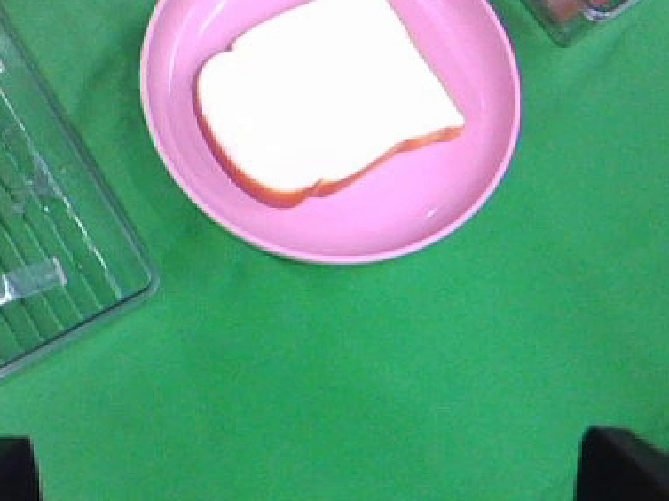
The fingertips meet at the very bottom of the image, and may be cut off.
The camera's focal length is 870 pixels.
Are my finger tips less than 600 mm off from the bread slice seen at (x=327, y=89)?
Yes.
